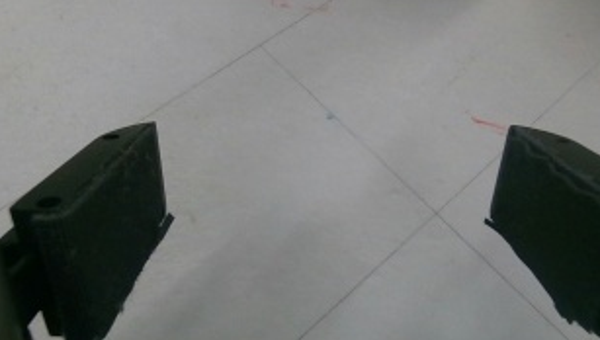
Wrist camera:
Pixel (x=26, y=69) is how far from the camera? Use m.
0.162 metres
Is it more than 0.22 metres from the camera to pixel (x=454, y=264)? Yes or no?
no
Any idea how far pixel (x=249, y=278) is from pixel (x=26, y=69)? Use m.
0.118 metres
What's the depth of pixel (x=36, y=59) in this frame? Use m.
0.164 metres
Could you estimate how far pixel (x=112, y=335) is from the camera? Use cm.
11.9 centimetres
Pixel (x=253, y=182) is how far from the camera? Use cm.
14.2 centimetres
